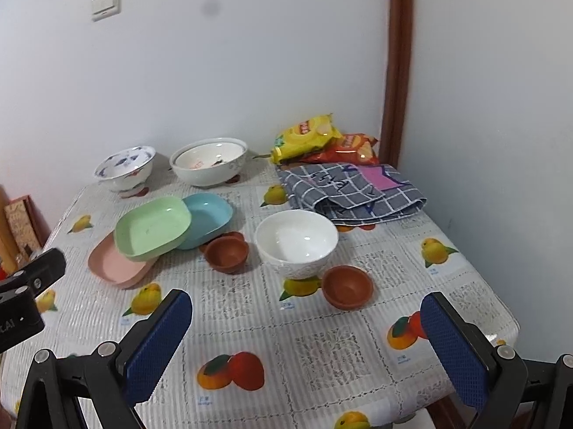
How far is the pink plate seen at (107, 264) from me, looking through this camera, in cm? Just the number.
39.7

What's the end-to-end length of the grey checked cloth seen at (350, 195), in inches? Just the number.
10.8

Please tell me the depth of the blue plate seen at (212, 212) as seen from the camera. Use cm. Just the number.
52.0

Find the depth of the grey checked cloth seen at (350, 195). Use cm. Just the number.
54.7

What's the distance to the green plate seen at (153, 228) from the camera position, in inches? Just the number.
17.2

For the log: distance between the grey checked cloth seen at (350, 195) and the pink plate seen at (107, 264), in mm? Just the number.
502

